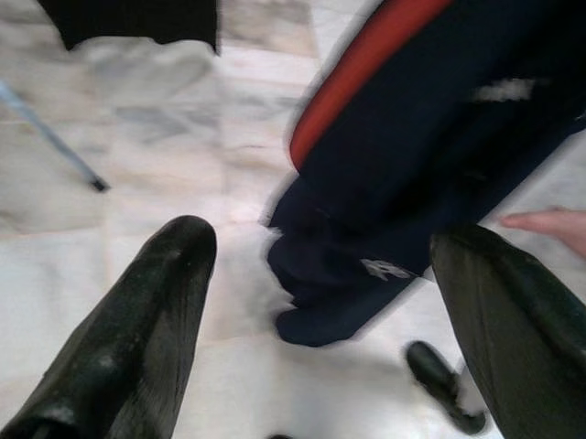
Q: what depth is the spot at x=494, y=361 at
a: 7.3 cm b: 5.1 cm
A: a
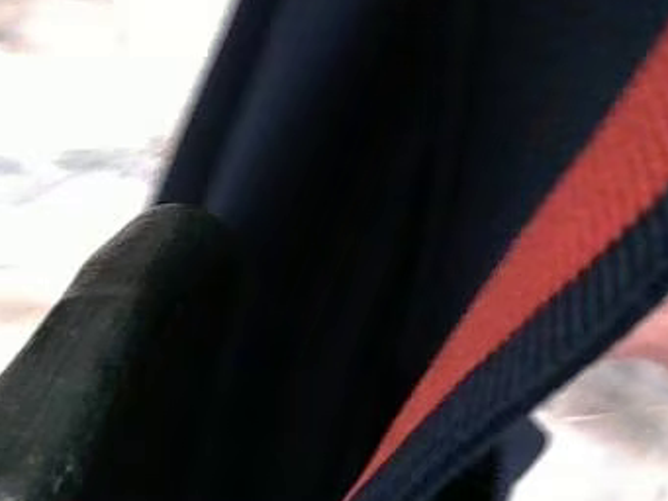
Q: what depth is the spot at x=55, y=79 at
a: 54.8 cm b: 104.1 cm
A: b
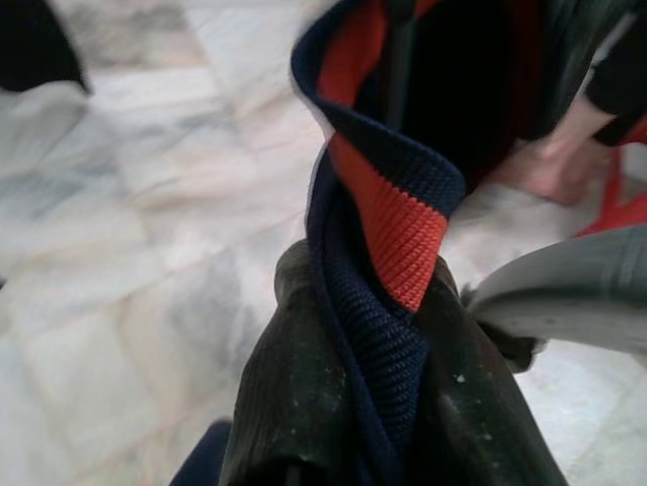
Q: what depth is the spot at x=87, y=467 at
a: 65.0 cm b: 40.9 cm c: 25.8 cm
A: a
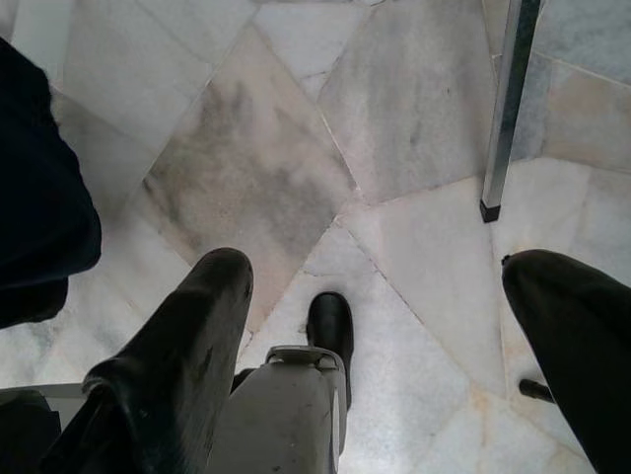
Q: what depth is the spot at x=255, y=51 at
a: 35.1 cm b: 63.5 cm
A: b
